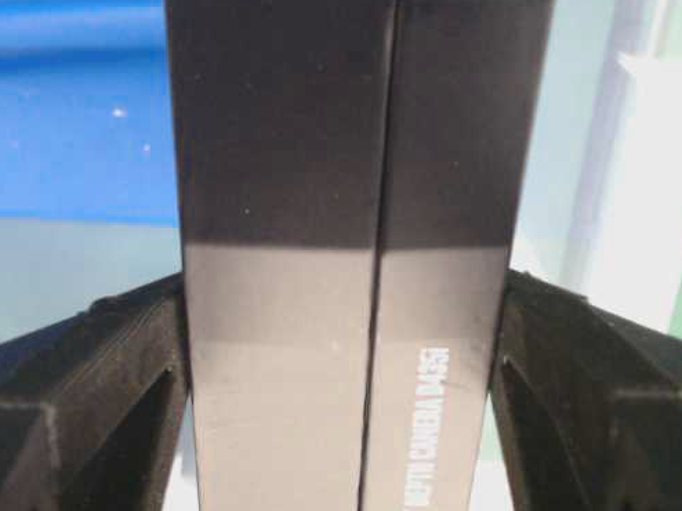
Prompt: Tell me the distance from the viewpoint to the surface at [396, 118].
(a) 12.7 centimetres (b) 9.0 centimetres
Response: (a) 12.7 centimetres

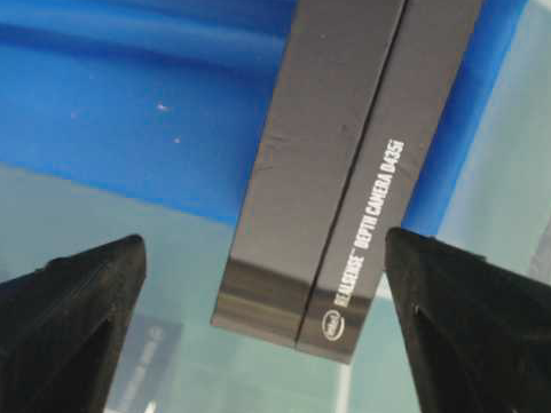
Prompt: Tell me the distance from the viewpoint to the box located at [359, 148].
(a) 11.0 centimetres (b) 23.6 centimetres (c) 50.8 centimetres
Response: (b) 23.6 centimetres

